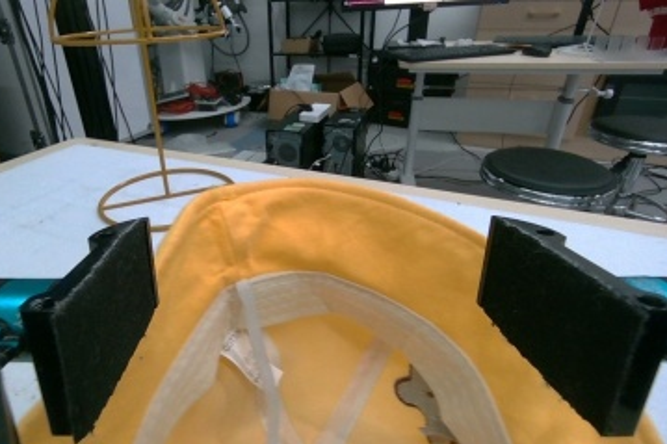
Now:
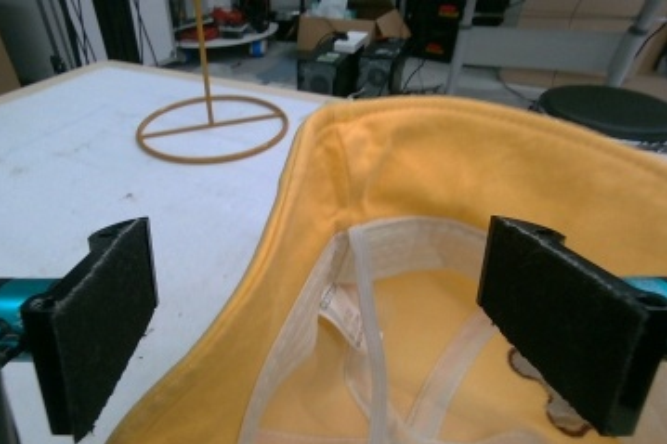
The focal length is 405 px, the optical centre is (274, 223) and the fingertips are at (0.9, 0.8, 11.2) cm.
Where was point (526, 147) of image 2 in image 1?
[370, 214]
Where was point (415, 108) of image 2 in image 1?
[285, 187]
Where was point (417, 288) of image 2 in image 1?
[313, 331]
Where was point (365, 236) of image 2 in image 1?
[251, 288]
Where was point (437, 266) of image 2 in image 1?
[324, 311]
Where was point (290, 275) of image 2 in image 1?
[178, 320]
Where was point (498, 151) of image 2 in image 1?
[350, 217]
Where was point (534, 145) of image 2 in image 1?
[374, 213]
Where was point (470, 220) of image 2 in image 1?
[336, 271]
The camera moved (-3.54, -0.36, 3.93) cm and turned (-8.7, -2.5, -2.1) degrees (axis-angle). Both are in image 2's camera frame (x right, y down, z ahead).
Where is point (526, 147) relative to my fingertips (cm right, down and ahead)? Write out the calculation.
Match in image 1: (370, 214)
Lens distortion: small
Corrected for the turn = (370, 214) rotated by (8.7, 2.5, 2.1) degrees = (392, 155)
Parallax in x = 392 − 526 = -134 px
Pixels from centre = 392 − 274 = 118 px
Depth = (focal length × move right − pixels from centre × move ahead) / parallax = (405 × (-3.54) − 118 × 3.93) / (-134) = (-1433.7 − 463.74) / (-134) = -1897.44 / (-134) = 14.2 cm
Right of the camera = (x − centre x) × depth / focal length = (526 − 274) × 14.2 / 405 = 8.8 cm
Down from the camera = (y − centre y) × depth / focal length = (147 − 223) × 14.2 / 405 = -2.7 cm
Offset = (right, down, depth) − fingertips = (8.8, -2.7, 14.2) − (0.9, 0.8, 11.2) = (7.9, -3.5, 3.0) cm
If I closed now, would that point be between the fingertips? no
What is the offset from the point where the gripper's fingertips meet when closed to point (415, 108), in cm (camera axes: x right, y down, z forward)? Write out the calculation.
Match in image 1: (285, 187)
Lens distortion: small
Corrected for the turn = (285, 187) rotated by (8.7, 2.5, 2.1) degrees = (306, 124)
Parallax in x = 306 − 415 = -109 px
Pixels from centre = 306 − 274 = 32 px
Depth = (focal length × move right − pixels from centre × move ahead) / parallax = (405 × (-3.54) − 32 × 3.93) / (-109) = (-1433.7 − 125.76) / (-109) = -1559.46 / (-109) = 14.3 cm
Right of the camera = (x − centre x) × depth / focal length = (415 − 274) × 14.3 / 405 = 5.0 cm
Down from the camera = (y − centre y) × depth / focal length = (108 − 223) × 14.3 / 405 = -4.1 cm
Offset = (right, down, depth) − fingertips = (5.0, -4.1, 14.3) − (0.9, 0.8, 11.2) = (4.1, -4.9, 3.1) cm
If I closed now, would that point be between the fingertips? no
